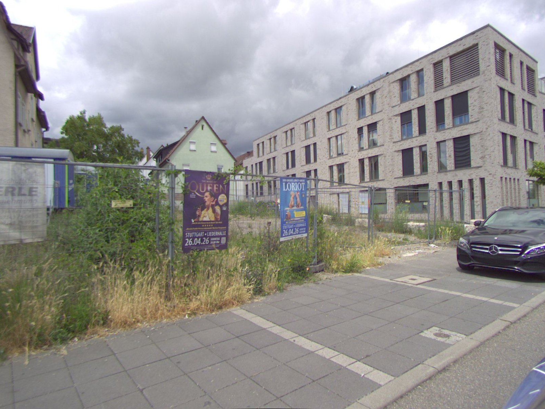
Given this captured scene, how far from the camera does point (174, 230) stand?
4.86m

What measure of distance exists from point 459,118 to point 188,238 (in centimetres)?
2875

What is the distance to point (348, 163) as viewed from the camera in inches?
1534

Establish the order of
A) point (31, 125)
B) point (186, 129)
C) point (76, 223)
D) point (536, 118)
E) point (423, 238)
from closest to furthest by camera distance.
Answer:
point (76, 223), point (423, 238), point (31, 125), point (536, 118), point (186, 129)

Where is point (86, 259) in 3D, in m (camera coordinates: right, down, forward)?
(-3.22, 0.91, 5.86)

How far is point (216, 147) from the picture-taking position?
127ft

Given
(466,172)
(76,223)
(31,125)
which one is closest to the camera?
(76,223)

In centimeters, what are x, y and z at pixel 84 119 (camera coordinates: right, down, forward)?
(-2076, -903, 3730)

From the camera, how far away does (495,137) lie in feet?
80.9

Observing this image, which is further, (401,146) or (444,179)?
(401,146)

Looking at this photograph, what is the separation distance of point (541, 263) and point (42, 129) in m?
32.6

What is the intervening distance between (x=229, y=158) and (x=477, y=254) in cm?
3413

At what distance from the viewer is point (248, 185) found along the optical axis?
64430 mm

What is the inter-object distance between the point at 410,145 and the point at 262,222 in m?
27.0

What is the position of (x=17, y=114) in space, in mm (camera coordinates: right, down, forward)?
(-12656, -4292, 16721)

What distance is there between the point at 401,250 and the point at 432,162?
21692 millimetres

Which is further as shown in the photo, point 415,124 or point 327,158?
point 327,158

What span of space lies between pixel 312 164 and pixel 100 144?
25.7m

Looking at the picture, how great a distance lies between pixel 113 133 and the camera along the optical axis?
3901 centimetres

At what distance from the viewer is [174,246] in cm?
496

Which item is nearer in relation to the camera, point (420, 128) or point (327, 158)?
point (420, 128)

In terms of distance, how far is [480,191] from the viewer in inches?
1014

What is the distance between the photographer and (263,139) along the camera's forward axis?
58.4 m
